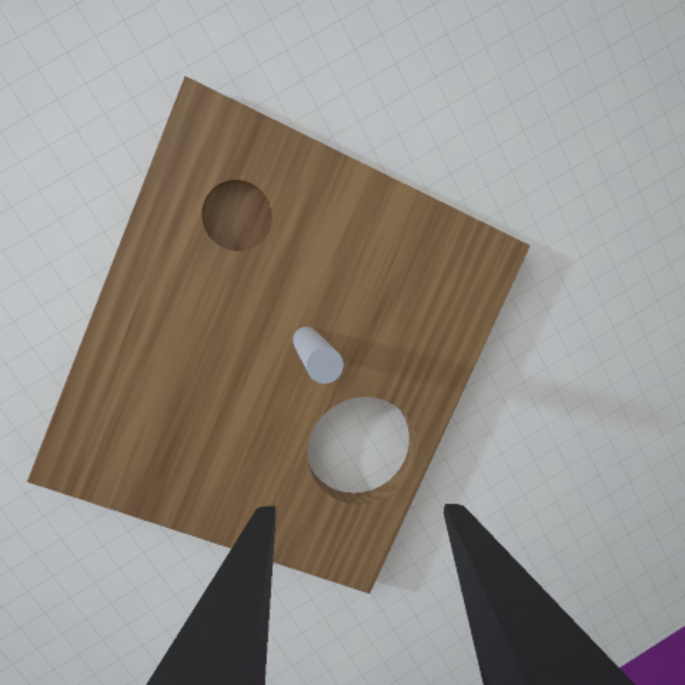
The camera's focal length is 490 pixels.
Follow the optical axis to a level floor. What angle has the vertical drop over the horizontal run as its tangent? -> About 77°
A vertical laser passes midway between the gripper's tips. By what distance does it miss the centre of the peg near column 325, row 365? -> About 0.033 m
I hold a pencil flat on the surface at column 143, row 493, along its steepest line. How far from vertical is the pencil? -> About 90°
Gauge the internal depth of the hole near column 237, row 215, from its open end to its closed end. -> About 0.006 m
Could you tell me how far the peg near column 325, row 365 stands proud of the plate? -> About 0.065 m
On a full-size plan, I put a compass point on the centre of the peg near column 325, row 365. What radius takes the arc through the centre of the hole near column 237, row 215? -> About 0.064 m
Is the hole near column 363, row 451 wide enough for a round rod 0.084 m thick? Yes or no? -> No
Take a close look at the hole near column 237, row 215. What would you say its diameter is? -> About 0.031 m
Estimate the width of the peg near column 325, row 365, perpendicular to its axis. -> About 0.012 m
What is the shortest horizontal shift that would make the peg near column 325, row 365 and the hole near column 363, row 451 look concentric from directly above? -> About 0.062 m
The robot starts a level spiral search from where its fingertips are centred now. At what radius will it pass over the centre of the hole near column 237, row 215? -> About 0.095 m
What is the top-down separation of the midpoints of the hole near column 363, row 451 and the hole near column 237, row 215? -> About 0.126 m
